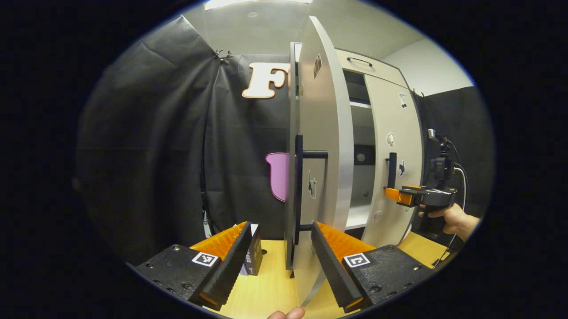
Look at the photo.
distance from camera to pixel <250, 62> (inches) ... 26.5
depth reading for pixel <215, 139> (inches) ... 25.1
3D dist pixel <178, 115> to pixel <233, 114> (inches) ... 12.0
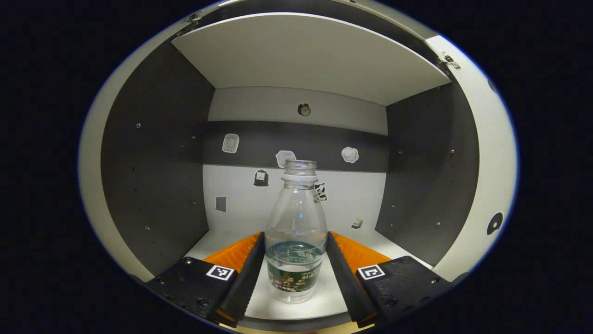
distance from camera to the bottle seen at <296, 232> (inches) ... 4.3
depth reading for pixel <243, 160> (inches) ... 12.6
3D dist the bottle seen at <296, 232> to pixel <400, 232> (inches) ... 13.1
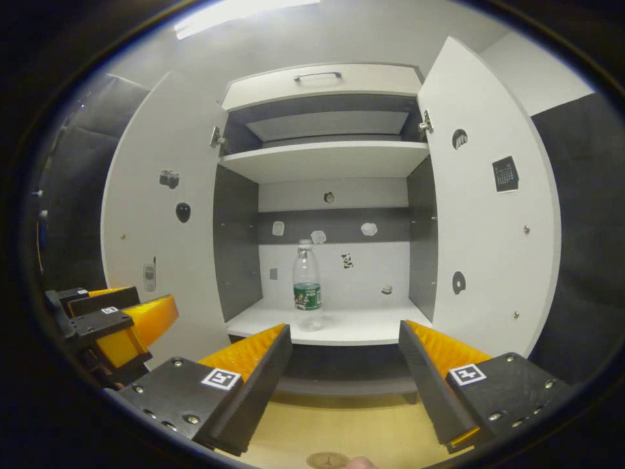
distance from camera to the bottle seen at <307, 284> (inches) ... 17.7
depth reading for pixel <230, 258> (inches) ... 20.8
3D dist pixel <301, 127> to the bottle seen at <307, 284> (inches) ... 22.1
